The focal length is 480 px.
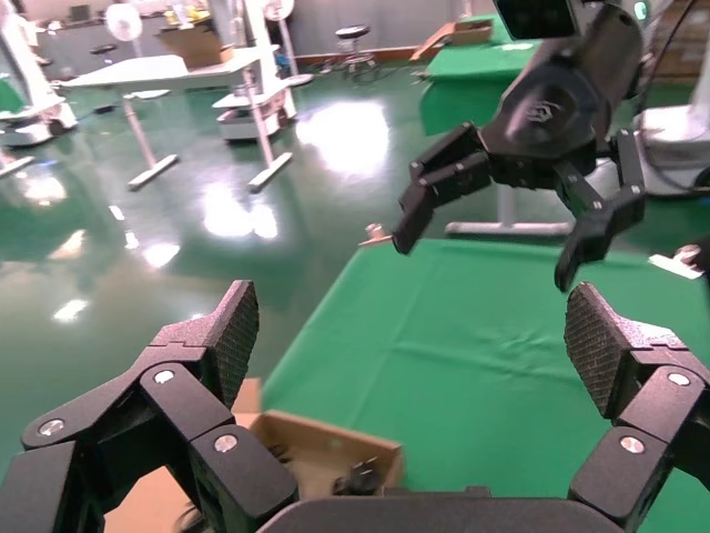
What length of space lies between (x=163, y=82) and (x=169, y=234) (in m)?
0.995

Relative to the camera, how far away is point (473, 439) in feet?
1.976

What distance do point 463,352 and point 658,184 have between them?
226.0 centimetres

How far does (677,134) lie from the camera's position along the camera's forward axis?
2.231 metres

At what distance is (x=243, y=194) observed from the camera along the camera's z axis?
3525 mm

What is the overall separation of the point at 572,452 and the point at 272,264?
2.261 metres

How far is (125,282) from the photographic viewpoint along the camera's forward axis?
2.782 meters

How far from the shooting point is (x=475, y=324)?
0.769m

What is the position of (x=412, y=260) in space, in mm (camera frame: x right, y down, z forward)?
(113, -12, 940)

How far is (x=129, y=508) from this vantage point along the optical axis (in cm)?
60.0

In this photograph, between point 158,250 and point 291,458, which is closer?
point 291,458

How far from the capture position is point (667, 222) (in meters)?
2.269

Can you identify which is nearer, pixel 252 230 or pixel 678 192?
pixel 678 192

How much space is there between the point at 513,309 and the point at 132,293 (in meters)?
2.401

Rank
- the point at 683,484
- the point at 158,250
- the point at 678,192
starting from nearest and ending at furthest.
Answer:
the point at 683,484 → the point at 678,192 → the point at 158,250

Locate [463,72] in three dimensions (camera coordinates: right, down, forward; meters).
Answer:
(0.424, -0.758, 1.871)

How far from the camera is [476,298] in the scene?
817mm

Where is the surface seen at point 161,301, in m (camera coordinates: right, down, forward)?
(-1.005, 0.183, 2.570)

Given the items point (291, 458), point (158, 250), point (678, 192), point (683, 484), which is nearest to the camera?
point (683, 484)

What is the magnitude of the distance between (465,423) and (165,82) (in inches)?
128.12

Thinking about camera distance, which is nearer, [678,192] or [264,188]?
[678,192]

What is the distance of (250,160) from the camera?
13.448 feet

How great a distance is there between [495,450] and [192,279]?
237.0 cm
